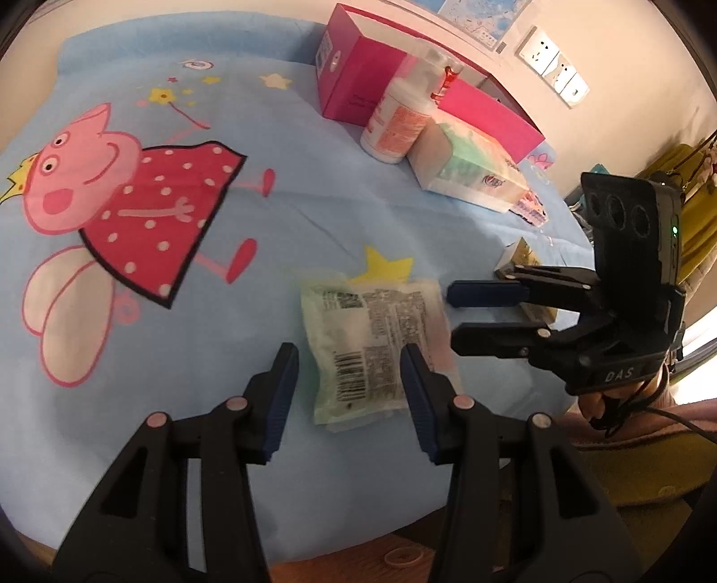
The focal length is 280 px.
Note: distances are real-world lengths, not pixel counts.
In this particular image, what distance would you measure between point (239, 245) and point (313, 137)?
127 mm

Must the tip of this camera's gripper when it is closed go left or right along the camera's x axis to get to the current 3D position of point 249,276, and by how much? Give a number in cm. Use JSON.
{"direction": "left", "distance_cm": 5.0}

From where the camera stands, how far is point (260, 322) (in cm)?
12.5

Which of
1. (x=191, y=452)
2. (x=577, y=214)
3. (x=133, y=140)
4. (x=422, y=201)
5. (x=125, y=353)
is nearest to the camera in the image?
(x=191, y=452)

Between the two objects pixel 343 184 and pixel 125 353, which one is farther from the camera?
pixel 343 184

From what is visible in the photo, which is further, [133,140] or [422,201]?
[422,201]

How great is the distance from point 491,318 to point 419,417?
0.14 m

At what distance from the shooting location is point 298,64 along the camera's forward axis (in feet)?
0.92

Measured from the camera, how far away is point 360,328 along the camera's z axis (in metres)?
0.13

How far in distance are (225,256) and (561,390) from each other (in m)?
0.29

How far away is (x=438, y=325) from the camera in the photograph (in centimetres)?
16.0

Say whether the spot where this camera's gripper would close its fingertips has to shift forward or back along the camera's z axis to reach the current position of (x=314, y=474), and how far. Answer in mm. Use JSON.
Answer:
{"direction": "back", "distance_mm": 31}

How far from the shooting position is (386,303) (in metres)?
0.15

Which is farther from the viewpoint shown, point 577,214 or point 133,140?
point 577,214

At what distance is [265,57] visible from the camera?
273mm

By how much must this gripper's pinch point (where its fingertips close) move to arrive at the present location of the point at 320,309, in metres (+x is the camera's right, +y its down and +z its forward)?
(-0.013, -0.022, 0.003)

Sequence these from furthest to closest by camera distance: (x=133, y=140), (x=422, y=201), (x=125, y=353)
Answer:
1. (x=422, y=201)
2. (x=133, y=140)
3. (x=125, y=353)

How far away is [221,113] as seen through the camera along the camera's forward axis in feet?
0.61

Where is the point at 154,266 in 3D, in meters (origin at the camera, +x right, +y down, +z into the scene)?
(-0.097, -0.008, 0.114)

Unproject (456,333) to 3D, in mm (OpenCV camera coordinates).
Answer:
(55, 26, 131)

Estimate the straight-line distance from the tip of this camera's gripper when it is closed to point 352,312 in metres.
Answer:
0.02

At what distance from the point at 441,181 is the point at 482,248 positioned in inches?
2.74

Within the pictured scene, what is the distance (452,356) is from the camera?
0.515 feet

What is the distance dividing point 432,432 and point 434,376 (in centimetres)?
2.5

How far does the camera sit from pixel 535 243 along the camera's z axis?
0.28 meters

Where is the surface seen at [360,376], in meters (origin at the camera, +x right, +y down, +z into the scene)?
(0.006, 0.043, 0.122)
